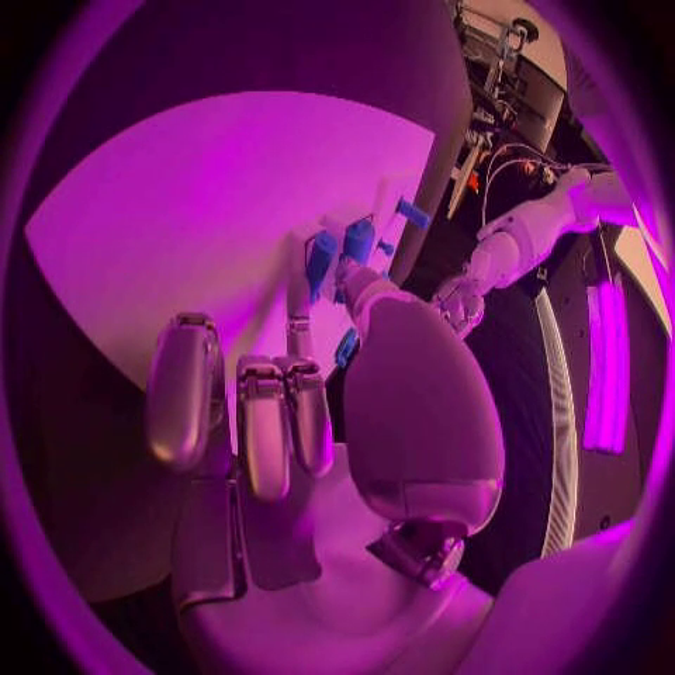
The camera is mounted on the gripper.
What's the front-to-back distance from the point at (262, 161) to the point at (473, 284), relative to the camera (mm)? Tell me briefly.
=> Close to 255 mm.
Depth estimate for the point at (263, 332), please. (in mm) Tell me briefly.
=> Its depth is about 145 mm.
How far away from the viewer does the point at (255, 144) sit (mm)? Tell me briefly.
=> Depth: 65 mm.
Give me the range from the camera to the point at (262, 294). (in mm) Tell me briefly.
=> Approximately 123 mm.
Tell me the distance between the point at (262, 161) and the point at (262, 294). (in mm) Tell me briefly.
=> Approximately 69 mm.
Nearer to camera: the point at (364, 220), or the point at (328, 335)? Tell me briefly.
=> the point at (364, 220)
